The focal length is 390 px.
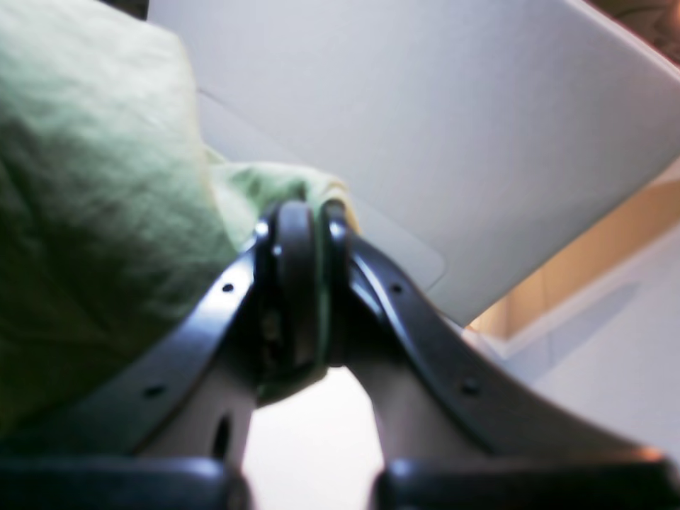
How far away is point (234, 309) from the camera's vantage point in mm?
76

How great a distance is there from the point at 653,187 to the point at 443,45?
0.403m

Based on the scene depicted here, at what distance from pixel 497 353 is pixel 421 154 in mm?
386

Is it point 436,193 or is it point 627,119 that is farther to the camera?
point 436,193

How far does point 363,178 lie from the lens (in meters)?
0.619

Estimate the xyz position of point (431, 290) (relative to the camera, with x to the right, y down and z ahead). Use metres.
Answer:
(0.159, 0.062, 0.699)

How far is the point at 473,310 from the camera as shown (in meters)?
0.699

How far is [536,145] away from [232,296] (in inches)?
21.01

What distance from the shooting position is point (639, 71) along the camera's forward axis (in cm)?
43.9

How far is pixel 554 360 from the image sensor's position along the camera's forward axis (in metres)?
0.590

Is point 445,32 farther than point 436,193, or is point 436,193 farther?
point 436,193

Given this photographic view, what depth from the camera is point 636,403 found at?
0.441 meters

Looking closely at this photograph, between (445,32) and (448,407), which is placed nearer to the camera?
(448,407)

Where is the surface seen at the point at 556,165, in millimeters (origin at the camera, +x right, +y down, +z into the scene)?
(279, -116, 521)

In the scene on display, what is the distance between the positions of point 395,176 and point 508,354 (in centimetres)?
37.5

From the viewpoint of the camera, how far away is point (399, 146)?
570mm

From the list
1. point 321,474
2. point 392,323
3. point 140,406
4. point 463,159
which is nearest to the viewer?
point 140,406

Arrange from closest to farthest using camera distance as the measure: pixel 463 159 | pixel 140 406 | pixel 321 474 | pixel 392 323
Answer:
pixel 140 406 → pixel 392 323 → pixel 321 474 → pixel 463 159

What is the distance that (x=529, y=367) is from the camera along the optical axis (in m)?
0.629

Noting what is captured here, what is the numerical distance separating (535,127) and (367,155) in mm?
222

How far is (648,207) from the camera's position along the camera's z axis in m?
0.603

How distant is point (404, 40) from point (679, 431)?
0.509m

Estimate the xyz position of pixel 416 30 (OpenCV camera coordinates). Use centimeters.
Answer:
(9.1, -27.3, 47.7)
